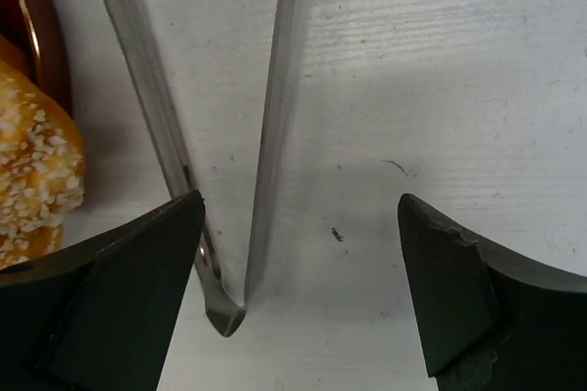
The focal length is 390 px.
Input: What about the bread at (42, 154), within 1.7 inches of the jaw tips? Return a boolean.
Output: false
